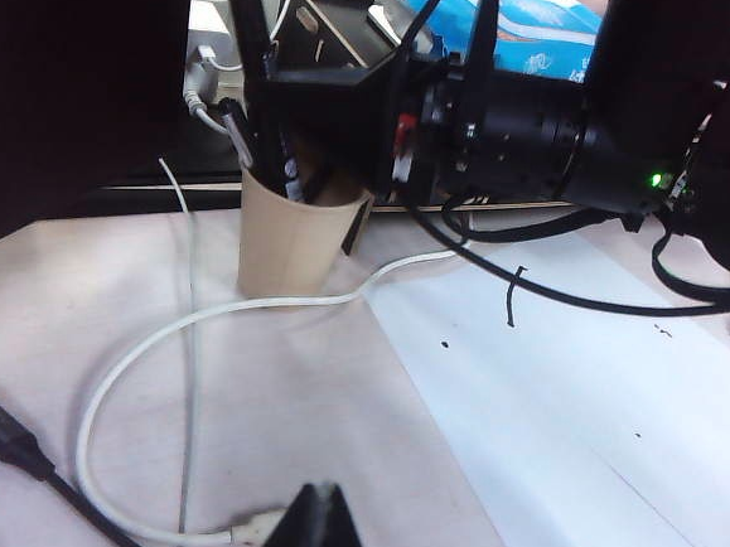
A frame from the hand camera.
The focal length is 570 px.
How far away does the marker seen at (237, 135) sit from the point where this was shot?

about 290 mm

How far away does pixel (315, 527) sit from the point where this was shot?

about 90 mm

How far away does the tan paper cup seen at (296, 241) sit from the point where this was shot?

about 322 mm

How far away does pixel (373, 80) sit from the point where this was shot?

about 252 mm

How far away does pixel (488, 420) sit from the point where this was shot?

about 347 mm

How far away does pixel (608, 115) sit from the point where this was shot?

about 241 mm

